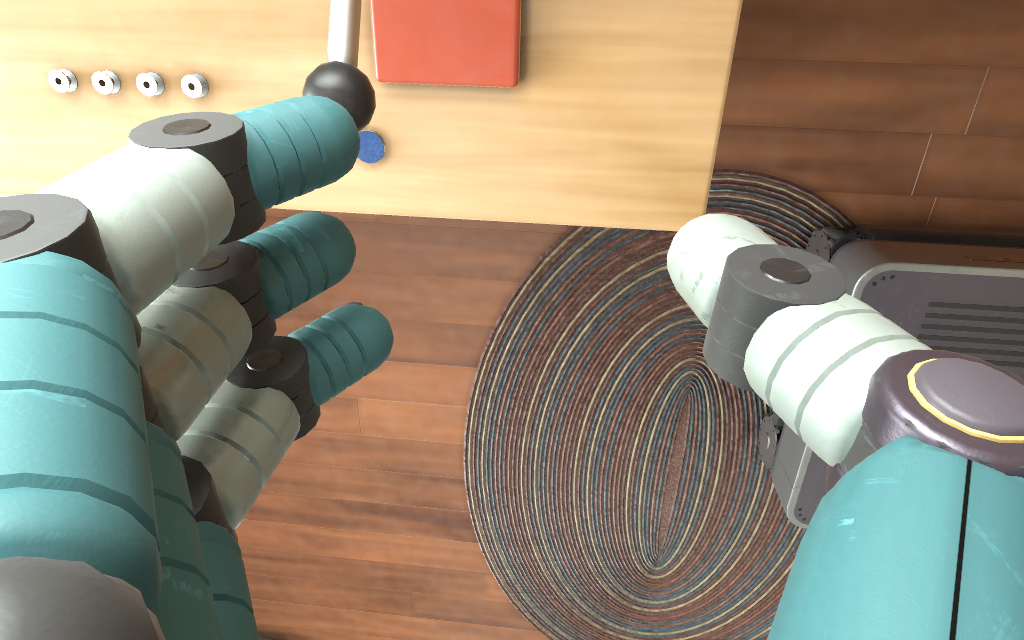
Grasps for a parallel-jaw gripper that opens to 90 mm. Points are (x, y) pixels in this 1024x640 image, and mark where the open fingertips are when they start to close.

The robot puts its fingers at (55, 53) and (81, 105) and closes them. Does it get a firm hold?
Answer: Yes

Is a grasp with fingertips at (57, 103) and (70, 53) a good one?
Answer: Yes

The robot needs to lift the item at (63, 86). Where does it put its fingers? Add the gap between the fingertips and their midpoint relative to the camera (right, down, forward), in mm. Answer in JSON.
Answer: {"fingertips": [[56, 57], [75, 102]], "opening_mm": 42, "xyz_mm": [-435, -234, 592]}

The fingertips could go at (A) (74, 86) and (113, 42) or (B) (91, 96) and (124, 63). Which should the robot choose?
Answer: B

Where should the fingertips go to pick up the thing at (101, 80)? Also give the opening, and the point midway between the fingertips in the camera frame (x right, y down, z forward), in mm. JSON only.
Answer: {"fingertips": [[100, 58], [118, 104]], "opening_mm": 41, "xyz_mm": [-391, -231, 588]}

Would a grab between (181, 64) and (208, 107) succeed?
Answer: Yes

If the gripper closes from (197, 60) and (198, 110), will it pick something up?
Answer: Yes

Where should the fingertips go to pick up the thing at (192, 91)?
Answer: [[188, 62], [206, 108]]

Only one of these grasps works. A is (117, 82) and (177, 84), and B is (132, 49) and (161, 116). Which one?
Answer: B

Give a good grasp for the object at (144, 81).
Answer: [[144, 58], [162, 105]]

